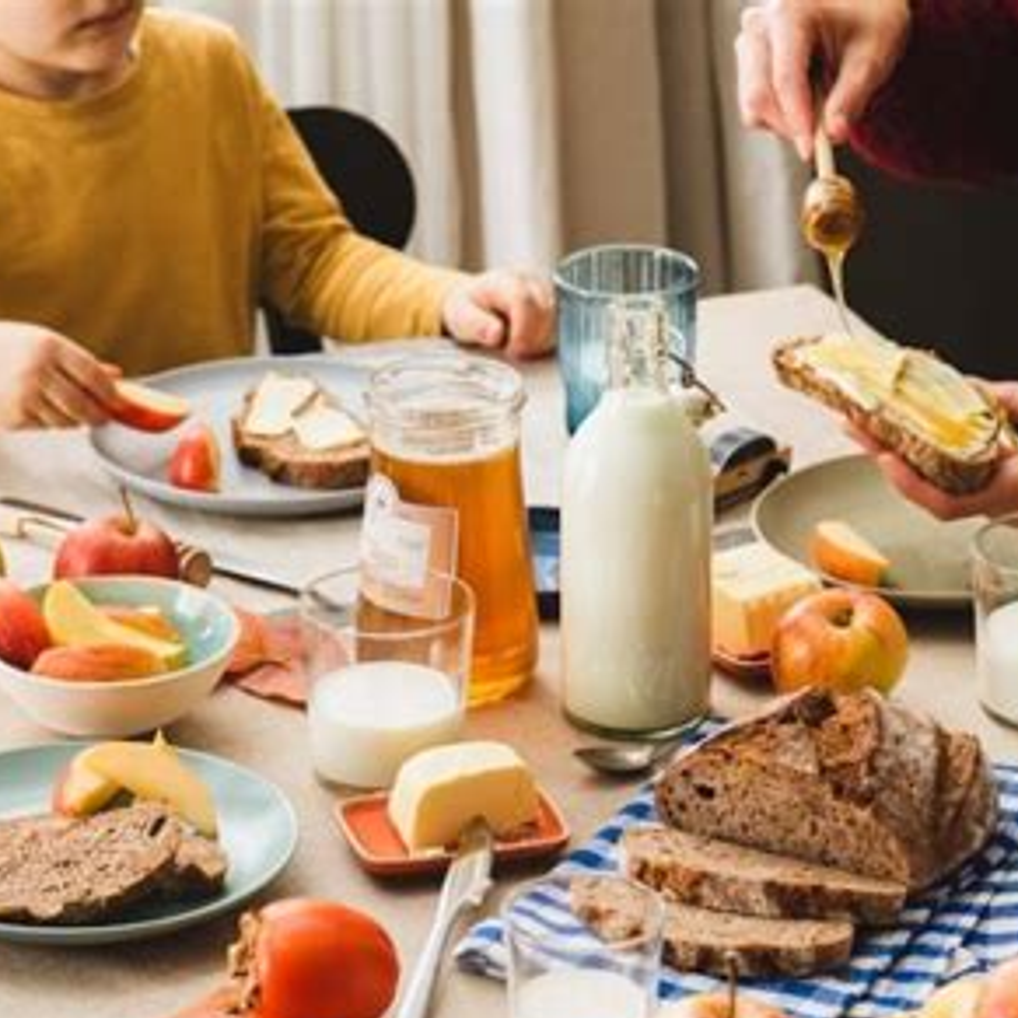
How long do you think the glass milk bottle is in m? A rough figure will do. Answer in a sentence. The object referred to as the glass milk bottle is roughly 0.2 m long.
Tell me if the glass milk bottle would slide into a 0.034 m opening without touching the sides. No
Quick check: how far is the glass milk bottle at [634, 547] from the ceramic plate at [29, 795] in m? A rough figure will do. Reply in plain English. Straight-line distance, the glass milk bottle at [634, 547] to the ceramic plate at [29, 795]: 0.4 m.
